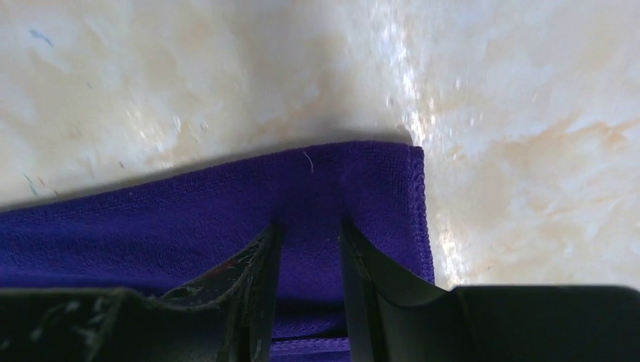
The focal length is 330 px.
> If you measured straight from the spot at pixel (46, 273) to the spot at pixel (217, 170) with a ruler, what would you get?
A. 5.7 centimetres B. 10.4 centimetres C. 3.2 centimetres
B.
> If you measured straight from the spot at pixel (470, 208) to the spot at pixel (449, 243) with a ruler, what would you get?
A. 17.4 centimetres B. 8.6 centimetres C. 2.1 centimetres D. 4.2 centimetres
C.
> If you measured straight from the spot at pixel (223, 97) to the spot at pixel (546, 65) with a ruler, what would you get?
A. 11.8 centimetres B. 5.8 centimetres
A.
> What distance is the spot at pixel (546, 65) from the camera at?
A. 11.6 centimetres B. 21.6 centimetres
A.
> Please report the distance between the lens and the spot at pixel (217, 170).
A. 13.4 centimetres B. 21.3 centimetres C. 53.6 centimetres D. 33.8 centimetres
A.
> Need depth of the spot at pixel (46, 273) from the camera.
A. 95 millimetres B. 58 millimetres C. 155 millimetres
C.
